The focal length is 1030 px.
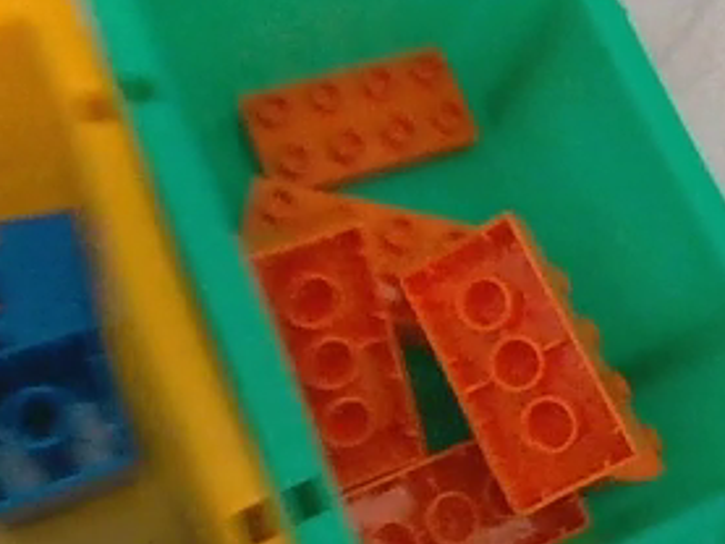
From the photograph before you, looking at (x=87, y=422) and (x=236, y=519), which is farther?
(x=87, y=422)

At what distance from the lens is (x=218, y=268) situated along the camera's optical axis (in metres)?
0.203

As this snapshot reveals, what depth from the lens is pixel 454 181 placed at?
30.4 centimetres

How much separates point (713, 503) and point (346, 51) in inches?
6.01

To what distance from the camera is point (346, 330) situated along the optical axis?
0.806ft

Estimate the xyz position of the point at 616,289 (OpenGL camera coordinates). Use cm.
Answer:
(6.8, -0.5, -27.1)

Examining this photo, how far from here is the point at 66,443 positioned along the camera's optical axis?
227 millimetres

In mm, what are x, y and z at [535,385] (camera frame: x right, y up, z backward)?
(41, -27, -242)

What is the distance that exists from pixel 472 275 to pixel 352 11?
7.7 cm

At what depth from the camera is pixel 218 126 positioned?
11.55 inches

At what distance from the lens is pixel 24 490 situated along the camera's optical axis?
0.724 ft

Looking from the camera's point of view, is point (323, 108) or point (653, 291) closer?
point (653, 291)

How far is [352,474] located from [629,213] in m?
0.094

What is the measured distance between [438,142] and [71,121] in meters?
0.117

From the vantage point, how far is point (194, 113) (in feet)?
0.930

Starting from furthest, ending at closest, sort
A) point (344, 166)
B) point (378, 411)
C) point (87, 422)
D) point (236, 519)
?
point (344, 166)
point (378, 411)
point (87, 422)
point (236, 519)

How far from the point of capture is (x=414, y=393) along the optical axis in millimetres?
272
